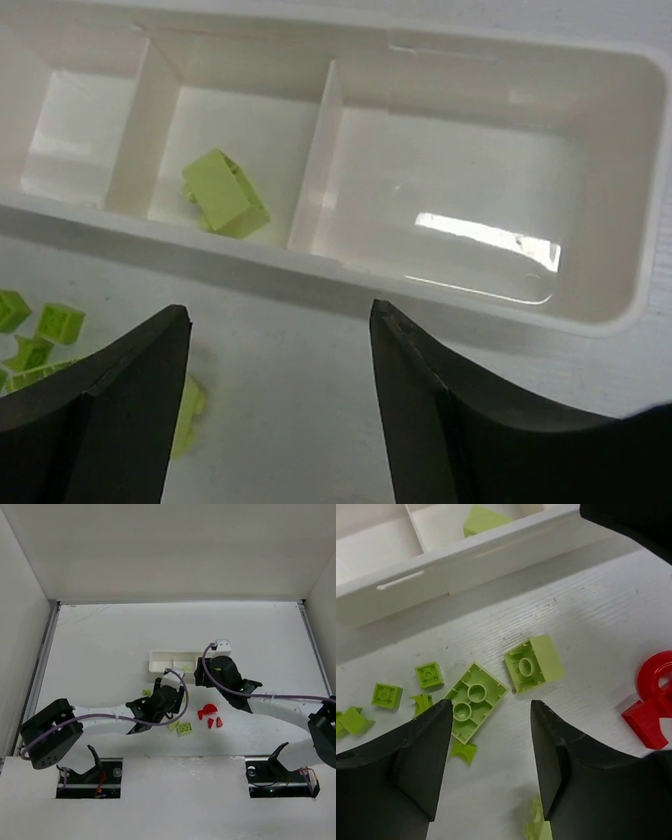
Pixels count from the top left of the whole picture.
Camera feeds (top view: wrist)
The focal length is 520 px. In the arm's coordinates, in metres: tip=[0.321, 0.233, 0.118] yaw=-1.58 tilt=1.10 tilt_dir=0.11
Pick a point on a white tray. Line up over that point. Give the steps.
White tray: pixel (611, 204)
Spot straight below the gripper: (331, 331)
Gap right in the image ~ 0.110 m
Gap up in the image ~ 0.041 m
Image right, in the arm's axes = (cos(yaw), sin(yaw)) = (cos(-1.58), sin(-1.58)) = (-0.009, -1.000)
Image up, in the arm's axes = (-sin(yaw), cos(yaw)) = (1.000, -0.009)
Move = gap right * image right + gap up * image up = 0.110 * (-0.009, -1.000) + 0.041 * (1.000, -0.009) = (0.040, -0.110) m
Target = tip + move = (0.321, 0.233) + (0.040, -0.110) = (0.361, 0.123) m
Distance to move = sqrt(0.040**2 + (-0.110)**2) = 0.117 m
Lined up before moving (within 0.02 m)? 0.117 >= 0.02, so no
